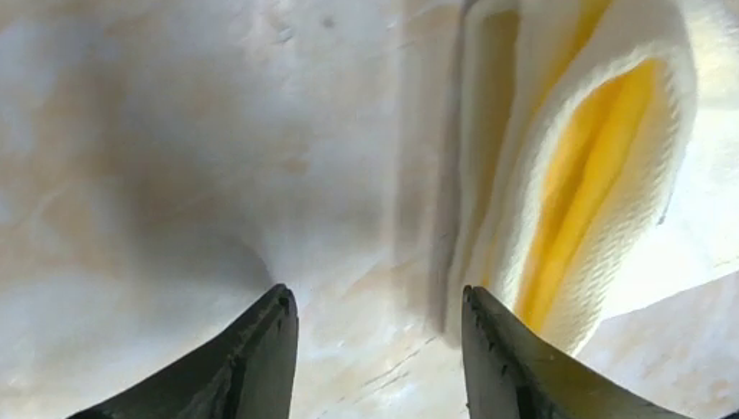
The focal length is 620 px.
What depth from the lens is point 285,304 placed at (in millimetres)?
131

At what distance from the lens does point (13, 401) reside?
0.433ft

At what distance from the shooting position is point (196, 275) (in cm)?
14.0

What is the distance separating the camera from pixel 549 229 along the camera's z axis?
0.479ft

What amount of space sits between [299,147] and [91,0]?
1.97 inches

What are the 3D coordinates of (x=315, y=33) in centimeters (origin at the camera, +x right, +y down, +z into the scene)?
(-1.1, -3.5, 12.5)

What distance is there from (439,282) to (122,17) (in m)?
0.115

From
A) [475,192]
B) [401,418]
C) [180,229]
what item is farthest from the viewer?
[401,418]

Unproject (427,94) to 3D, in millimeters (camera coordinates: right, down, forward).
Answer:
(14, -27, 147)

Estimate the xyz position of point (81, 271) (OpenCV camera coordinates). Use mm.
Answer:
(-58, 12, 125)

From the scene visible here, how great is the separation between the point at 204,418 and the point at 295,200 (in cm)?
7.4

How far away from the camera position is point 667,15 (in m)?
0.118

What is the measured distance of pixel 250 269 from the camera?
0.147 m

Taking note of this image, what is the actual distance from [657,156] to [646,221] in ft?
0.057

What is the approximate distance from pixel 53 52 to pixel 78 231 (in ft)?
0.115

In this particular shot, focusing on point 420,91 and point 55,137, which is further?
point 420,91

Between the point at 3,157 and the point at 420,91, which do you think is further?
the point at 420,91

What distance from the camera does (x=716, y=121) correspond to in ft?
0.587

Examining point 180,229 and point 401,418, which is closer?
point 180,229

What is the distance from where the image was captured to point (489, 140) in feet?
0.516

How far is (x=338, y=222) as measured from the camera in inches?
6.03

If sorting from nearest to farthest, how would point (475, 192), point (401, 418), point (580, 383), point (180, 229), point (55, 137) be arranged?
point (580, 383)
point (55, 137)
point (180, 229)
point (475, 192)
point (401, 418)

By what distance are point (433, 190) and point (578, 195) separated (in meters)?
0.039
